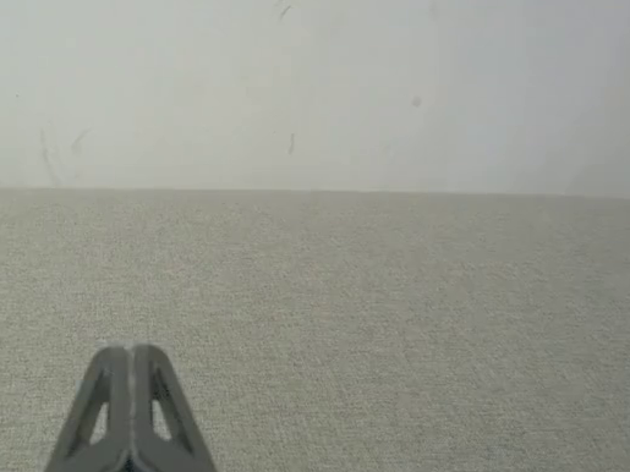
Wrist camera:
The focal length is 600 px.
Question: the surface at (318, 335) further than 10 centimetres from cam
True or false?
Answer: True.

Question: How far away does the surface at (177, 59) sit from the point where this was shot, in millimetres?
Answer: 588 millimetres.

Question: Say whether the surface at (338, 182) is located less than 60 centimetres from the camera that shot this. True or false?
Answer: False.

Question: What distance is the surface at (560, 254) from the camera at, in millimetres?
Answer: 435 millimetres.

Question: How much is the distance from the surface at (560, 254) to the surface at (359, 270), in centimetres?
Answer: 14 centimetres.

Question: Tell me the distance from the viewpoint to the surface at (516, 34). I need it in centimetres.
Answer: 68 centimetres.

